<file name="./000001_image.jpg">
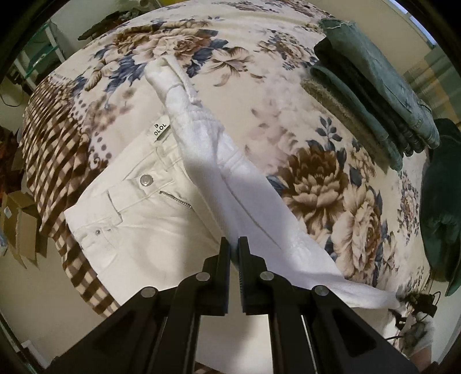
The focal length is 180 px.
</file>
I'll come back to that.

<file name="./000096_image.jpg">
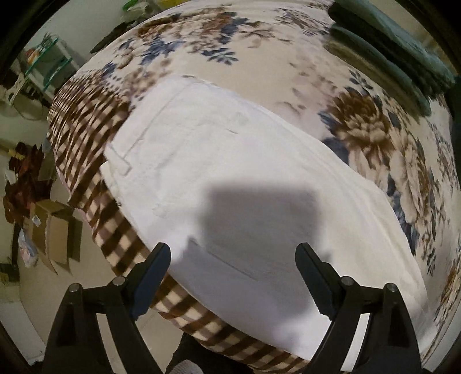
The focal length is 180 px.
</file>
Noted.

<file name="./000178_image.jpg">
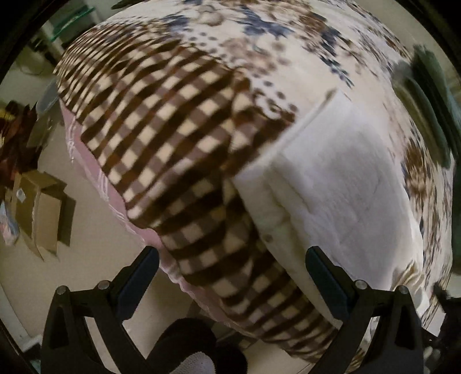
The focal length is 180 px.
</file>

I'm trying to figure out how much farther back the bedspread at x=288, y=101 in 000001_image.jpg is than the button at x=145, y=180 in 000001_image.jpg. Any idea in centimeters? 9.5 centimetres
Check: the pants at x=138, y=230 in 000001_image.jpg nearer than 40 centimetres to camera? yep
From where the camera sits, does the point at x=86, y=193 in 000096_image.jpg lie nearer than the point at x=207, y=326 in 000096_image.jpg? nope
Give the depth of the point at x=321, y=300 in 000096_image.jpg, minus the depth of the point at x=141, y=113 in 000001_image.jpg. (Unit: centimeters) -16.5 centimetres
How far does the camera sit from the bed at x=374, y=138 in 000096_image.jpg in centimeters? 20.8 centimetres
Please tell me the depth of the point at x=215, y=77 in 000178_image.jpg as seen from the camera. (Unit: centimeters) 16.8 centimetres
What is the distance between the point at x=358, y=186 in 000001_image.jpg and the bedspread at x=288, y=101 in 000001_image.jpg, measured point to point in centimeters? 22.1 centimetres
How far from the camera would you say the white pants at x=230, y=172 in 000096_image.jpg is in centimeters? 18.1 centimetres
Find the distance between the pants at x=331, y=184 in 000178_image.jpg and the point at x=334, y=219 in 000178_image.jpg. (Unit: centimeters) 3.6 centimetres
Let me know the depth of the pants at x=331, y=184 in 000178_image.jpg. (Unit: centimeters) 15.8 centimetres
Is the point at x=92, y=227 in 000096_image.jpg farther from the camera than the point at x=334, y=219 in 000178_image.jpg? yep
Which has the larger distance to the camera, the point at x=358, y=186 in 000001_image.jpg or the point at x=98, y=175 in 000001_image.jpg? the point at x=358, y=186 in 000001_image.jpg
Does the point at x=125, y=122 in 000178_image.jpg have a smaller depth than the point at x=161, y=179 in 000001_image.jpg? yep
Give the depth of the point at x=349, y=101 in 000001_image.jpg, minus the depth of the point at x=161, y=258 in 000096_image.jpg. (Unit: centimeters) 18.1 centimetres
